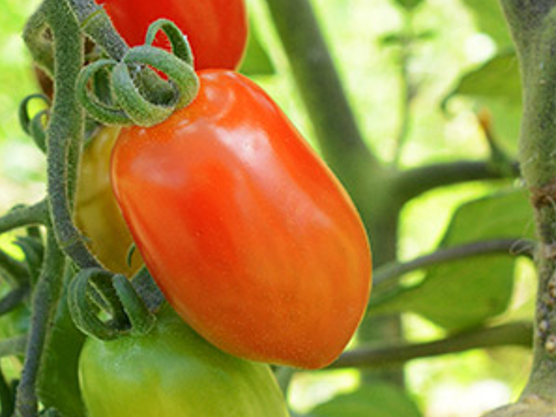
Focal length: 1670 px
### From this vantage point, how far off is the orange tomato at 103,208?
about 343mm

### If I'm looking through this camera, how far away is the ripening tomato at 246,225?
about 297mm

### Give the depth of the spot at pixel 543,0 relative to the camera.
about 345mm

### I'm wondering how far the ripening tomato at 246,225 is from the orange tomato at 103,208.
about 52mm

